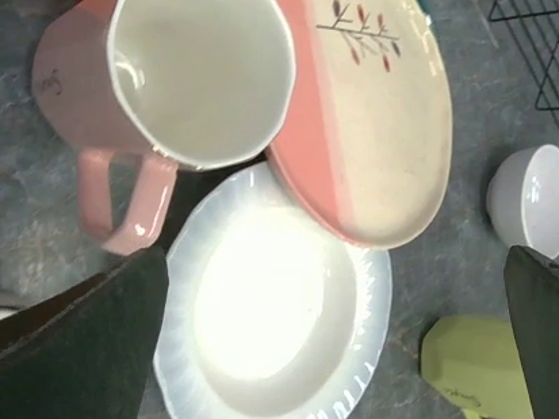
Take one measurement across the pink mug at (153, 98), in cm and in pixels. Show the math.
True span ≈ 10.4 cm
Edge pixels: (77, 149), (282, 12)
Span in the image = √((282 − 77)² + (149 − 12)²) = 247 px
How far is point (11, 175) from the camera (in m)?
0.27
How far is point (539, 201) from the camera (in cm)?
60.9
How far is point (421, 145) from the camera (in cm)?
44.5
